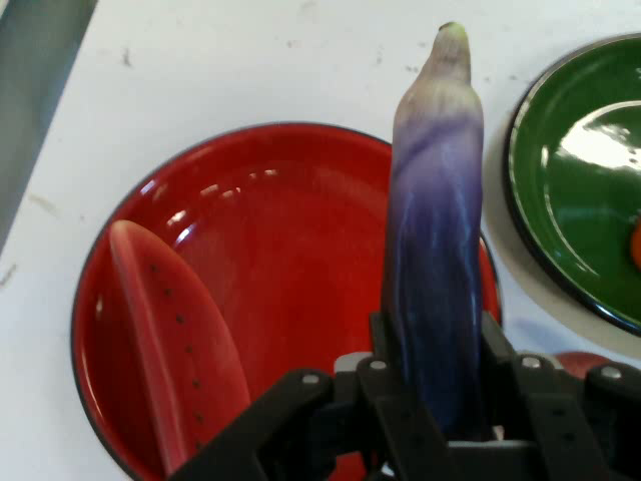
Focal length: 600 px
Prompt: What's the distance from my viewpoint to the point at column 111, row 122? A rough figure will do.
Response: Roughly 439 mm from the viewpoint.

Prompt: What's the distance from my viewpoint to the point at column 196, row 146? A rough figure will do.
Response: Roughly 389 mm from the viewpoint.

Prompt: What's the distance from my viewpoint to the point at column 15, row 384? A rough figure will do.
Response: Roughly 366 mm from the viewpoint.

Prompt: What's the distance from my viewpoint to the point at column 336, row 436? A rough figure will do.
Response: Roughly 132 mm from the viewpoint.

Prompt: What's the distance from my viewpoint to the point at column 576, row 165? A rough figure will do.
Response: Roughly 402 mm from the viewpoint.

